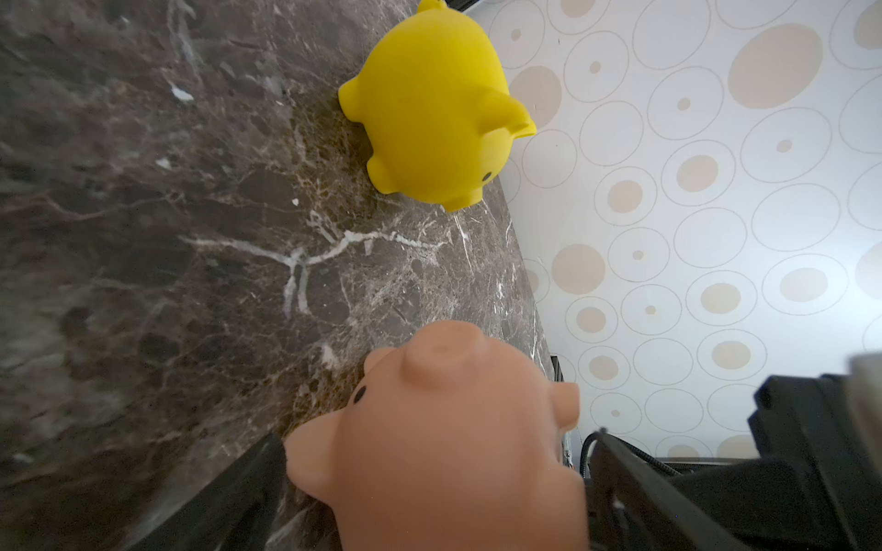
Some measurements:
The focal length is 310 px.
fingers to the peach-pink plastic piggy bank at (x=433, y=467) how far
Close to 5 millimeters.
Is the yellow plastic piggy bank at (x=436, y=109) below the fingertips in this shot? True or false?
False.
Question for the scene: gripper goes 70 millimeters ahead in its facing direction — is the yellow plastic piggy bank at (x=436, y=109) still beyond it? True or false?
true
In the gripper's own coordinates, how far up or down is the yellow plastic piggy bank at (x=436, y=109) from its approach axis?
87 millimeters up in the wrist view.
